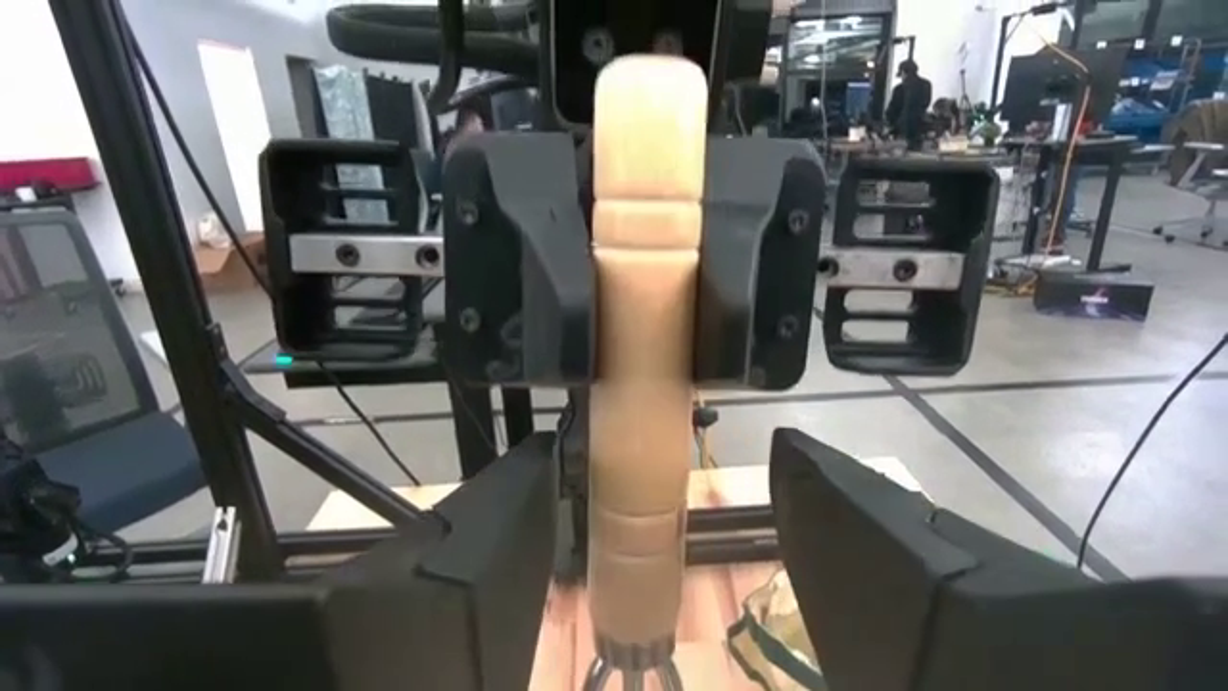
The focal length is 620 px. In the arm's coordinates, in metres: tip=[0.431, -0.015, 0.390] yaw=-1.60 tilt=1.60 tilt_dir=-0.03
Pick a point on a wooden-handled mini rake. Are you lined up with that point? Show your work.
Wooden-handled mini rake: at (643, 288)
Where the gripper would land if lowered vertically: (668, 454)
Gap right in the picture ≈ -0.005 m
Gap up in the picture ≈ -0.007 m (measured parallel to the ground, though from here the point appears above the landing spot)
Picture right, in the arm's axes = (cos(yaw), sin(yaw)) = (cos(-1.60), sin(-1.60)) = (-0.029, -1.000)
Picture up, in the arm's axes = (-sin(yaw), cos(yaw)) = (1.000, -0.029)
Move = gap right · picture right + gap up · picture up = -0.005 · (-0.029, -1.000) + (-0.007) · (1.000, -0.029) = (-0.007, 0.005) m
Target = tip + move = (0.431, -0.015) + (-0.007, 0.005) = (0.424, -0.010) m
Length of the move = √((-0.007)² + 0.005²) = 0.009 m
Lined up (within 0.02 m)? 0.009 < 0.02, so yes
